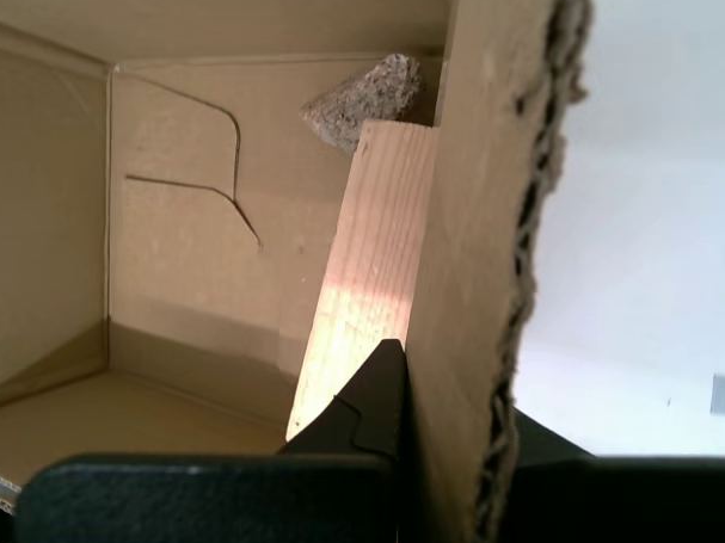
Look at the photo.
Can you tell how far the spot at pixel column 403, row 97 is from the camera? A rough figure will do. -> 18 centimetres.
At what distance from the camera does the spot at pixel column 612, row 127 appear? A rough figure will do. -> 20 centimetres.
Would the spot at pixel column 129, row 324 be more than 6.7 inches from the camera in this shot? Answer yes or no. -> Yes.
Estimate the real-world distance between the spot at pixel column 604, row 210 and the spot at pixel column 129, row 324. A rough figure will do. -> 28 centimetres.
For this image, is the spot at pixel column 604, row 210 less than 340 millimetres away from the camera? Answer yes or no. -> Yes.
